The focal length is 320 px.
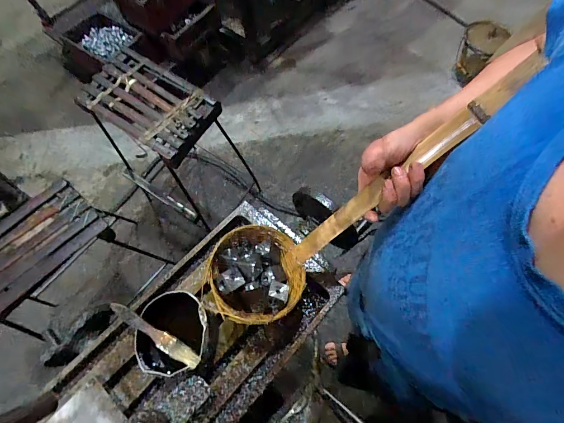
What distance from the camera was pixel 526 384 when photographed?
0.657 ft

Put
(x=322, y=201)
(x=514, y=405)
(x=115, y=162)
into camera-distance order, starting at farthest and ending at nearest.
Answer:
1. (x=115, y=162)
2. (x=322, y=201)
3. (x=514, y=405)

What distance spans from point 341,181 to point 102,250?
112.5 cm

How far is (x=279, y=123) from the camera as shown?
1776mm

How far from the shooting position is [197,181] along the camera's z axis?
1552 mm

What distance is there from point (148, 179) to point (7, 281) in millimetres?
869

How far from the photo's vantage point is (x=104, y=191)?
1625 millimetres

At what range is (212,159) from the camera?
161.8 cm

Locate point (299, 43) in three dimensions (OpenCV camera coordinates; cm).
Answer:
(11.4, -105.2, 194.8)

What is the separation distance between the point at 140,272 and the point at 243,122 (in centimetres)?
92.1

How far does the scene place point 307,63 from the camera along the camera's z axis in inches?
76.17

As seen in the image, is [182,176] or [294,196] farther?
[182,176]

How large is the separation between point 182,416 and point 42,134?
1.868m

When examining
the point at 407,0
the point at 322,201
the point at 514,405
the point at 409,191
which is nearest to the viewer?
the point at 514,405

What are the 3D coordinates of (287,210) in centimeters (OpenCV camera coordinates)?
(2.9, -0.5, 154.2)

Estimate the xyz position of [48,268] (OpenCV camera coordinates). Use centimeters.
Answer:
(-63.3, 15.4, 88.3)

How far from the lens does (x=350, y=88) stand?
1836 mm

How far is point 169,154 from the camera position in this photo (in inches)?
34.81

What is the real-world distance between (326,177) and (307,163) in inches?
5.38

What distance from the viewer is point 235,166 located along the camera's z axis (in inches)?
63.62

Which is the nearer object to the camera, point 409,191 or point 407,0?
point 409,191

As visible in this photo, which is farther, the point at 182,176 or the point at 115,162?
the point at 115,162

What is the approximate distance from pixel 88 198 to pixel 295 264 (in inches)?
59.27
